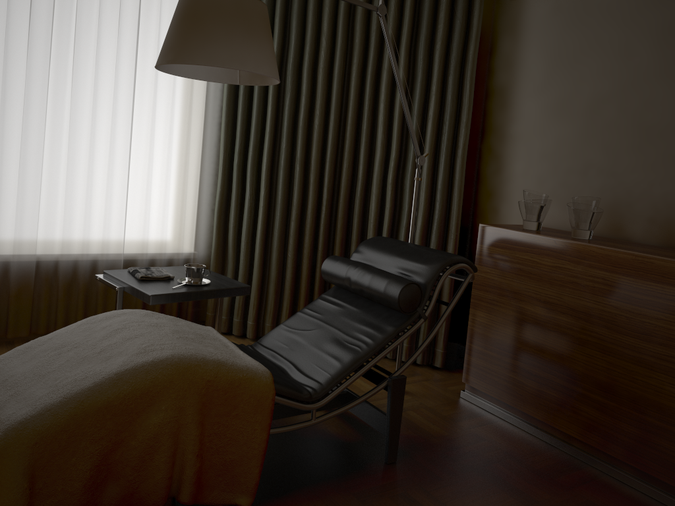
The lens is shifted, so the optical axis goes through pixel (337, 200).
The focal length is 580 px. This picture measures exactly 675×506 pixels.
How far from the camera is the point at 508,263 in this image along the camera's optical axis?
9.01ft

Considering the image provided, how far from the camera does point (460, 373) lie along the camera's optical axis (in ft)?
10.9

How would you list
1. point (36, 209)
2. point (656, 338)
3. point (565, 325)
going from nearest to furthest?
point (656, 338) → point (565, 325) → point (36, 209)

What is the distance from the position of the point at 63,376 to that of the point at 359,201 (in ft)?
6.80

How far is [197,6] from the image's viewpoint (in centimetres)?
197

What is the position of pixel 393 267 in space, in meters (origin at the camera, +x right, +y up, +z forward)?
(0.24, -0.29, 2.51)

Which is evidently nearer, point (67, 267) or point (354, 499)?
point (354, 499)

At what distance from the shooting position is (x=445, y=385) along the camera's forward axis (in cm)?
312

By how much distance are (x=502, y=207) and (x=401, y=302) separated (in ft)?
4.44

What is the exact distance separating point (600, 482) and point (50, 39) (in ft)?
10.8

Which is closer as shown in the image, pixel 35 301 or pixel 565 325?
pixel 565 325

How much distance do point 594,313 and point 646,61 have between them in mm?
1207

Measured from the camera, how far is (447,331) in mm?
3328

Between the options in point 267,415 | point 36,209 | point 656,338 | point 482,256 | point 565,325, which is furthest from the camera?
point 36,209

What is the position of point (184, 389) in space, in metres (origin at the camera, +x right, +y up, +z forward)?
(-0.46, -0.56, 1.74)

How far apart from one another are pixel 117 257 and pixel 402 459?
201cm

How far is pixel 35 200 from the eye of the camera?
312 centimetres

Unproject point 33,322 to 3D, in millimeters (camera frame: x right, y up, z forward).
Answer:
(-1678, -674, 3218)

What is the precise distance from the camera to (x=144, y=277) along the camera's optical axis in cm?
265

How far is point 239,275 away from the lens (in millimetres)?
3577

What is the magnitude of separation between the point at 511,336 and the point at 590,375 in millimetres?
408

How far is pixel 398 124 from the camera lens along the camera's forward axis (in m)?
3.38
